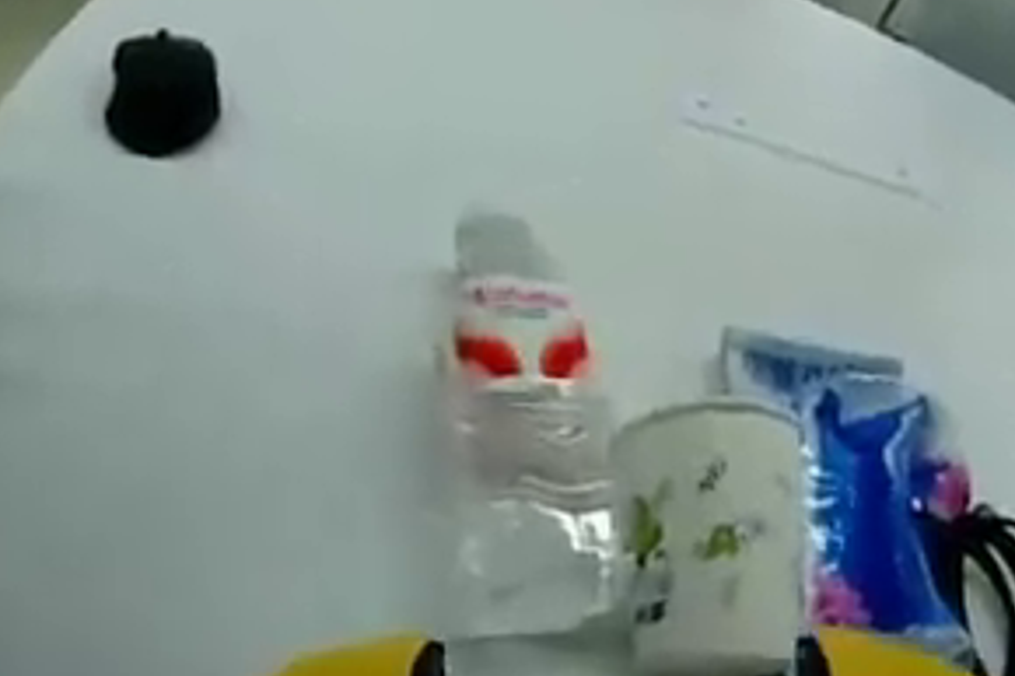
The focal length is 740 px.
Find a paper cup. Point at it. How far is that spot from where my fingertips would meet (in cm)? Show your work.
Where the fingertips would meet: pixel (605, 604), depth ≈ 12.4 cm
Paper cup: pixel (708, 478), depth ≈ 22.3 cm
Forward = object depth - fingertip depth = 22.3 - 12.4 = 9.9 cm
Right of the fingertips ≈ 3.0 cm
Down from the fingertips ≈ -0.2 cm
Straight-line distance = √(forward² + right² + down²) = √(9.9² + 3.0² + (-0.2)²) = 10.3 cm
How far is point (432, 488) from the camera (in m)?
0.25
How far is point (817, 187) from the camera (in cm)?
57.0
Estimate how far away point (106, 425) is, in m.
0.21
